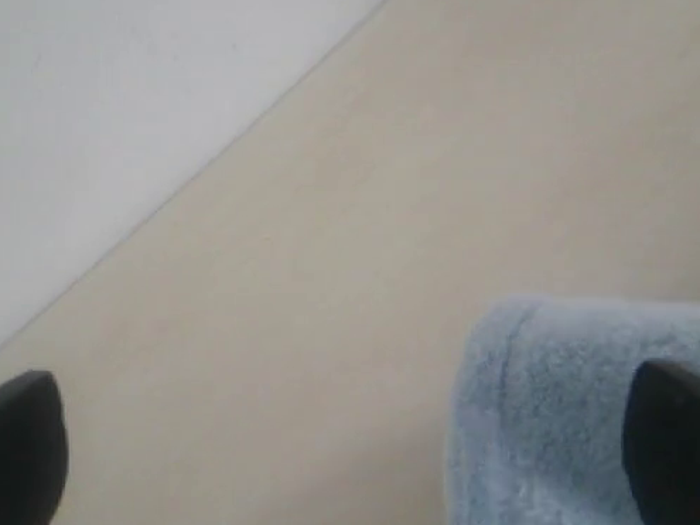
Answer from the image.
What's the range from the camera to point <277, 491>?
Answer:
It's about 31.3 centimeters away.
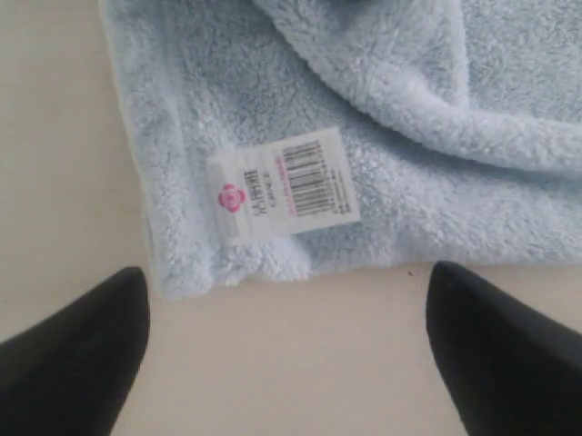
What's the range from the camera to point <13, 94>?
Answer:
It's about 14.6 centimeters away.
